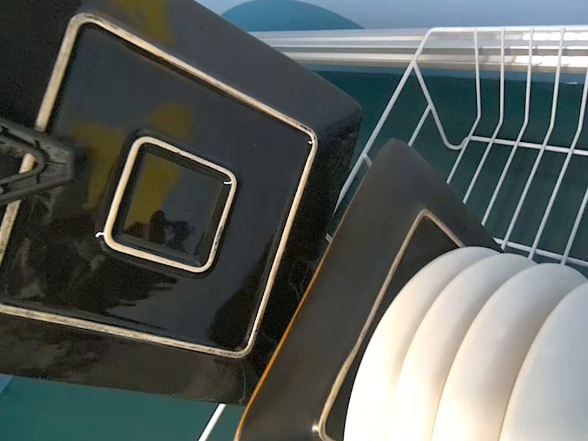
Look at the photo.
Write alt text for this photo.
A black gripper holds a dark square plate beside a white wire dish rack with another dark plate and several white dishes.
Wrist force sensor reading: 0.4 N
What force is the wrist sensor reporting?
0.4 N
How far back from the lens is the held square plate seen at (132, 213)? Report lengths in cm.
23.2
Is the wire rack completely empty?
No, it has dishes in it.
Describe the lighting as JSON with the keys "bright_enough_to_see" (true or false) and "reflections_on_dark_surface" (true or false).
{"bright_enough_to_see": true, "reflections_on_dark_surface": true}
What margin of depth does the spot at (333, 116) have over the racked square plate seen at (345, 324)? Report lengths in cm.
4.9
